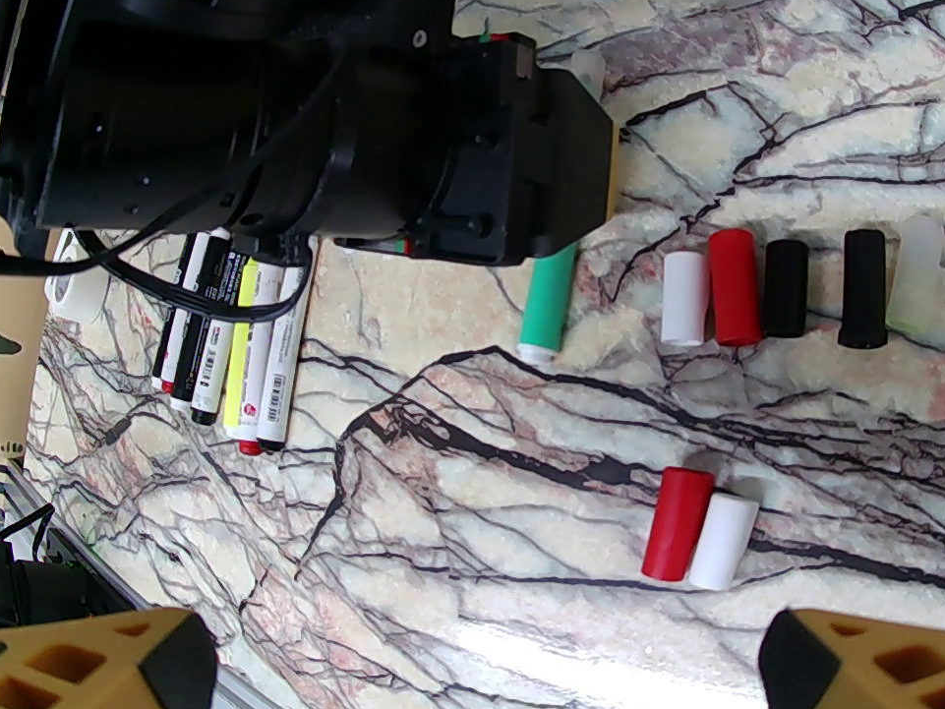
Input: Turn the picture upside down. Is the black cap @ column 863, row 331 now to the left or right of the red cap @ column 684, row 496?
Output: Left
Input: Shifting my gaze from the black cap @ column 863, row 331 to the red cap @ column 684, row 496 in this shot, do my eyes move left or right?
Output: Left
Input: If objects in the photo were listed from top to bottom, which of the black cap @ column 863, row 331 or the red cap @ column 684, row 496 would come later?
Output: The red cap
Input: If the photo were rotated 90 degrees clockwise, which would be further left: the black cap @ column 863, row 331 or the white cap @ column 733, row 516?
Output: The white cap
